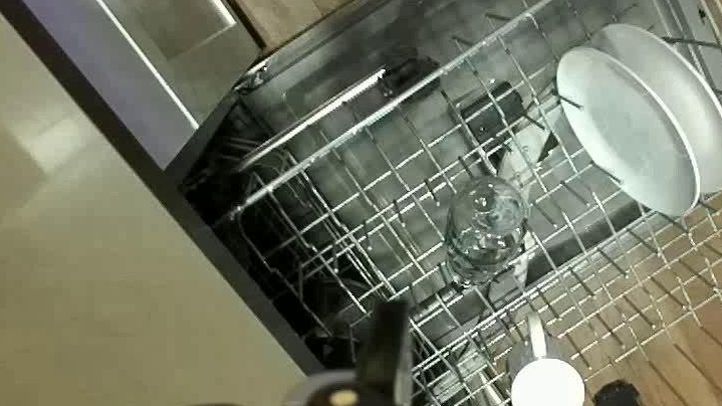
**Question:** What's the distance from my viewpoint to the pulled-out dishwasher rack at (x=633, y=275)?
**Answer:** 0.898 metres.

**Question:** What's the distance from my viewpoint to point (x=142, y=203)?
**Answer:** 0.470 metres.

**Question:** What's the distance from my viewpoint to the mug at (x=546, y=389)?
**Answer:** 0.800 metres.

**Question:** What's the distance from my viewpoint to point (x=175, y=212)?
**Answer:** 0.476 metres.

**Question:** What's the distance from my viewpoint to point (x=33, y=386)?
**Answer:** 0.505 metres.

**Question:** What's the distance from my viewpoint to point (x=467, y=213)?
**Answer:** 0.699 metres.

